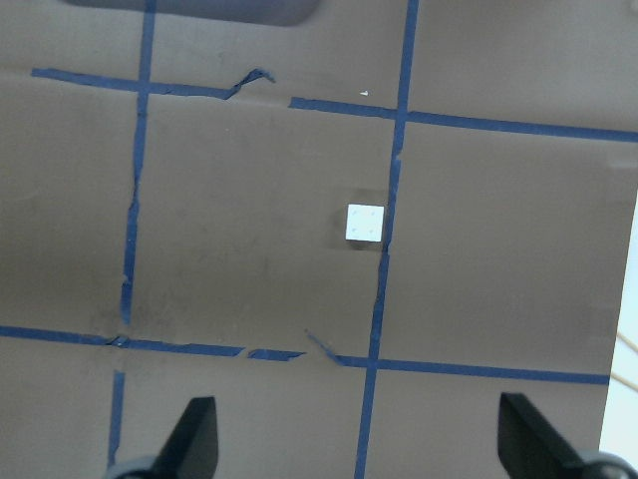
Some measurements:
What distance separates point (535, 36) from the camera? A rough figure will do. Tell me briefly.

About 0.43 metres.

What distance is point (131, 182) from the camera at? A rough figure will do. Answer in a sentence.

It's roughly 0.43 metres from the lens.

Estimate the distance that separates point (131, 182) and point (71, 284). A rough figure will do. Tell me briefly.

Close to 0.11 metres.

Now find how far point (367, 241) is from point (535, 36). A rough figure will do. Answer in a sentence.

That's roughly 0.25 metres.

Depth to point (447, 342), please. A rough figure will do. Tell me briefly.

0.45 metres, roughly.

Estimate depth: point (367, 241). A rough figure will do. Tell me briefly.

Depth: 0.44 metres.

